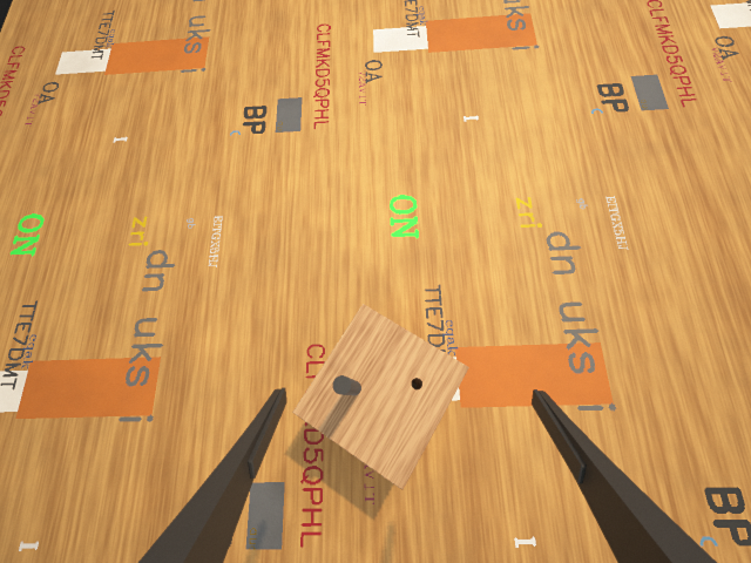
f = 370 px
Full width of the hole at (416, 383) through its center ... 8 millimeters
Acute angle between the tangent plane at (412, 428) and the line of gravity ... 90 deg
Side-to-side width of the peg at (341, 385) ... 9 millimeters
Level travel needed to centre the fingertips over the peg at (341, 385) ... 32 millimeters
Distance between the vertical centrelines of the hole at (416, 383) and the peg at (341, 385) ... 41 millimeters
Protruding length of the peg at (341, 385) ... 57 millimeters
